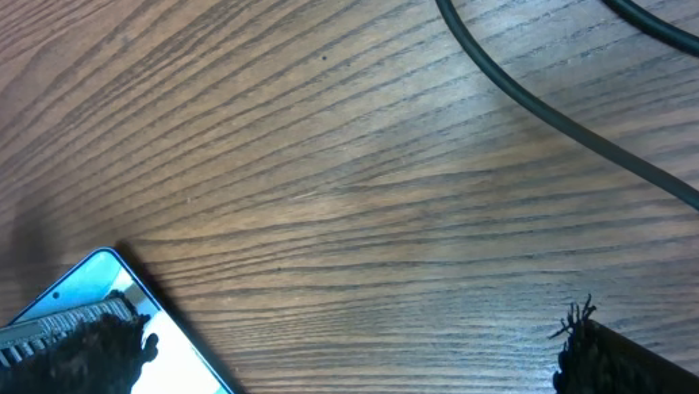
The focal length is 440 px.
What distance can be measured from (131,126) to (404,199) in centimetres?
15.3

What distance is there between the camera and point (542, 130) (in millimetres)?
159

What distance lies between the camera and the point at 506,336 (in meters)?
0.182

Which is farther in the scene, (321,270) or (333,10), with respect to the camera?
(321,270)

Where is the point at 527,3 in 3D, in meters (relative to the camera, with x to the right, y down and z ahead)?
(0.064, -0.069, 0.152)

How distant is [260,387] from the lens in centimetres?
23.9

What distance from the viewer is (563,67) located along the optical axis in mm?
152

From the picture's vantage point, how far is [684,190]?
143 mm

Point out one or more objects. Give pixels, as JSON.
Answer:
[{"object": "cable", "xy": [536, 106]}]

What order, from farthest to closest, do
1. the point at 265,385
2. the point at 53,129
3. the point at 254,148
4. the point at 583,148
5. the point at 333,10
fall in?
the point at 53,129
the point at 265,385
the point at 254,148
the point at 333,10
the point at 583,148

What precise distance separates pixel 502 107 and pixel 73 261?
266mm

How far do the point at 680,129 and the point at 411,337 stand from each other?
131 millimetres

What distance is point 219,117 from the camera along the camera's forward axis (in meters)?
0.212

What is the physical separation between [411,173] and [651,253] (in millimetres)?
91

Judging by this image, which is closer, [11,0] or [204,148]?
[204,148]

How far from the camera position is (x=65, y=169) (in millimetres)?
261

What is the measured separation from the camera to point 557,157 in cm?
15.9

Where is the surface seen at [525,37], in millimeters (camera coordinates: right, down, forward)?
(64, -58, 155)
